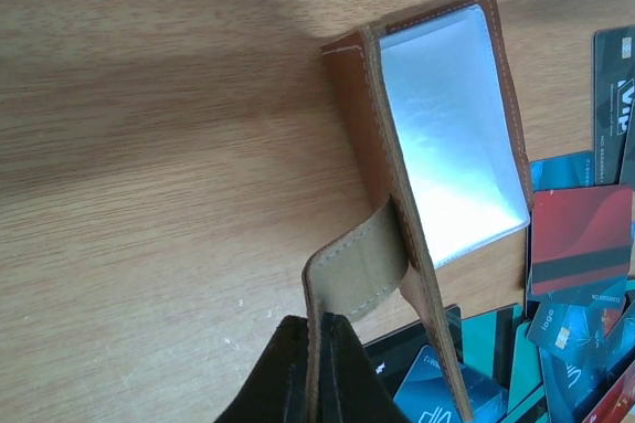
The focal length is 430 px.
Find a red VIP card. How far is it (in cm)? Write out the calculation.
Pixel: (581, 226)
Opposite edges: (581, 188), (581, 285)
Size in pixels = 285 - 188 = 97 px
Real size ≈ 5.4 cm
Distance from the camera = focal length * real size / size in pixels = 430 * 5.4 / 97 = 23.9 cm
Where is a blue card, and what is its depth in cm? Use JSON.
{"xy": [423, 399], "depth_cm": 20.3}
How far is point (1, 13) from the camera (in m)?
0.113
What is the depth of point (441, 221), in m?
0.175
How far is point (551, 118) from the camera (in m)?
0.218
